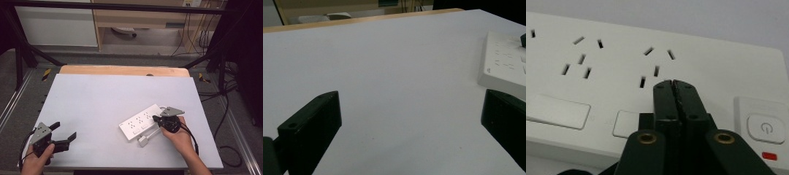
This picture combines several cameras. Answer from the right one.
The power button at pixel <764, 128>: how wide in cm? About 1.8 cm
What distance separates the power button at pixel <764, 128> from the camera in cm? About 11.4 cm
